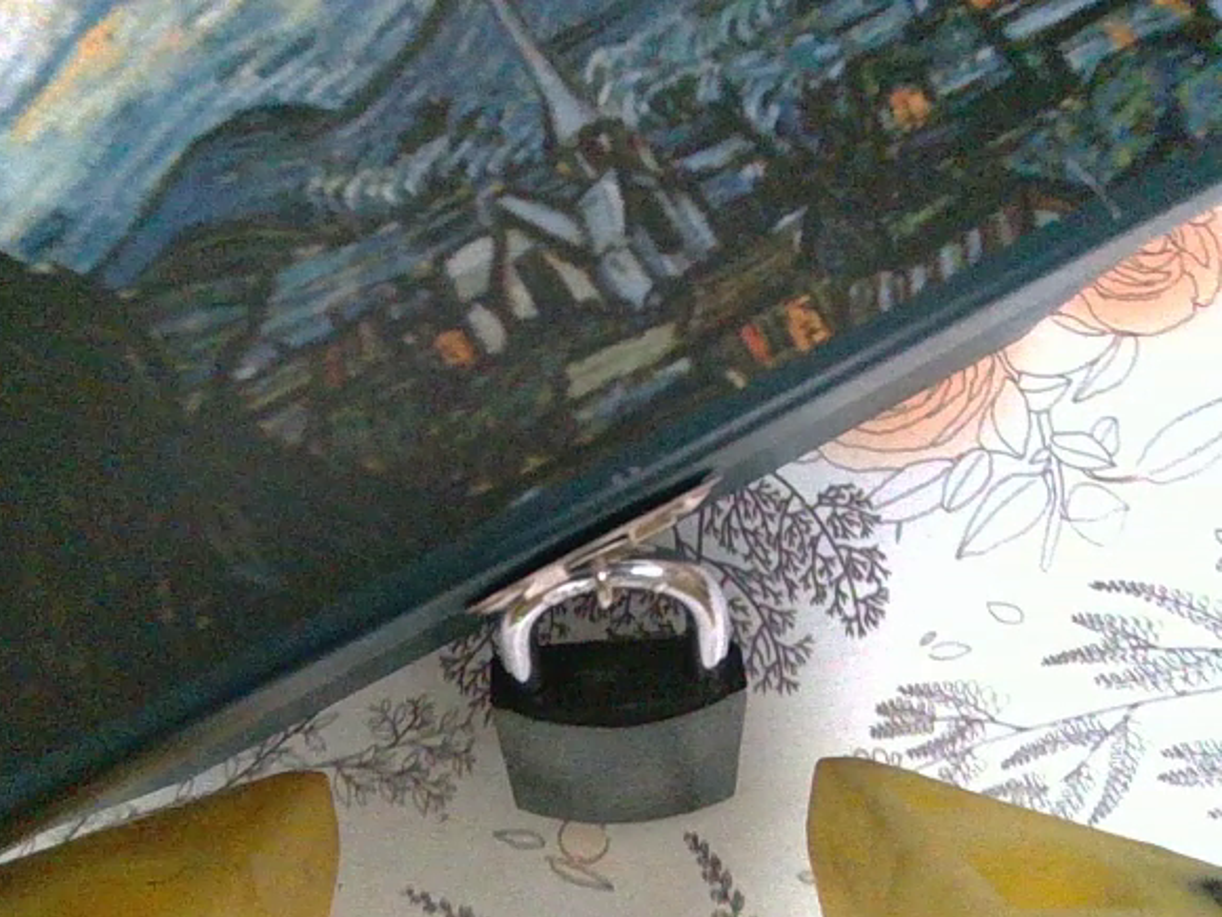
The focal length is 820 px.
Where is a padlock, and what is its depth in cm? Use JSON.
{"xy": [617, 730], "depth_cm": 9.9}
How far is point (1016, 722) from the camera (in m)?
0.12
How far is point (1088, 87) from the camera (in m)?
0.06
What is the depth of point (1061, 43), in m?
0.06
